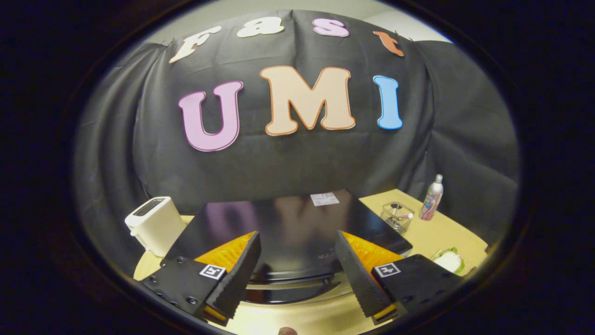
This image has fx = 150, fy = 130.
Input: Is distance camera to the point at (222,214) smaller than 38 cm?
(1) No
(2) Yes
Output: (2)
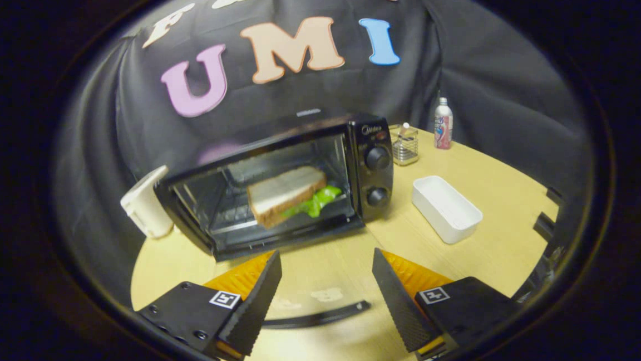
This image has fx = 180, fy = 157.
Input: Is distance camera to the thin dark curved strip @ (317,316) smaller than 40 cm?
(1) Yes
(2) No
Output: (1)
